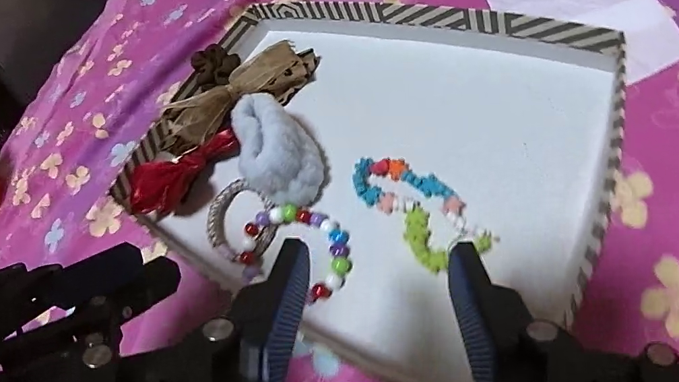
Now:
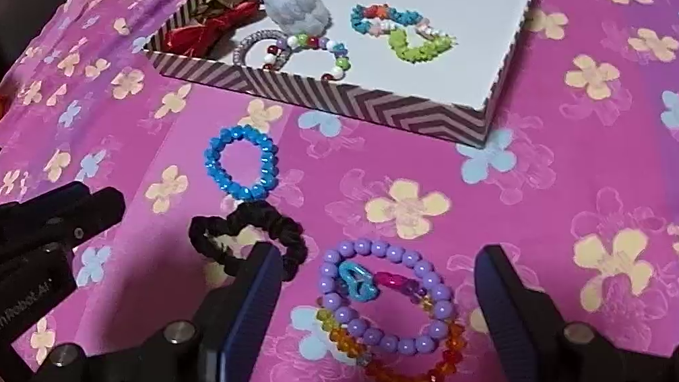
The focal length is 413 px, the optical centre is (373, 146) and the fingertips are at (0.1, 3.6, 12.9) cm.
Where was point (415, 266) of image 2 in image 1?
out of view
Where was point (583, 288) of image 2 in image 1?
out of view
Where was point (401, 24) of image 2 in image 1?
[421, 194]
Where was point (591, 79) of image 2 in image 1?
[673, 302]
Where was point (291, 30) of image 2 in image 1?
[273, 201]
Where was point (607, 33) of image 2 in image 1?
out of view
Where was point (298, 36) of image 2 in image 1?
[283, 208]
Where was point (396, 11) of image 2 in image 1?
[415, 175]
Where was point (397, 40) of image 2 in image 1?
[416, 225]
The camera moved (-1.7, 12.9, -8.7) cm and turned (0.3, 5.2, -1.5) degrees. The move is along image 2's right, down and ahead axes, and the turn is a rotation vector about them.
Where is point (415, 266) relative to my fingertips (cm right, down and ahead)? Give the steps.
Match in image 1: out of view, so can't triangulate
Estimated depth ≈ 20.3 cm
Right of the camera ≈ 2.1 cm
Down from the camera ≈ 6.1 cm
Offset = (right, down, depth) - fingertips = (2.1, 6.1, 20.3) - (0.1, 3.6, 12.9) = (2.0, 2.5, 7.4) cm
Between the fingers? no
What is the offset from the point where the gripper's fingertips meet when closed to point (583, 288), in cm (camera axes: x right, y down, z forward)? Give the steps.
Match in image 1: out of view, so can't triangulate
Estimated depth ≈ 18.0 cm
Right of the camera ≈ 10.6 cm
Down from the camera ≈ 7.2 cm
Offset = (right, down, depth) - fingertips = (10.6, 7.2, 18.0) - (0.1, 3.6, 12.9) = (10.5, 3.6, 5.1) cm
Between the fingers? no
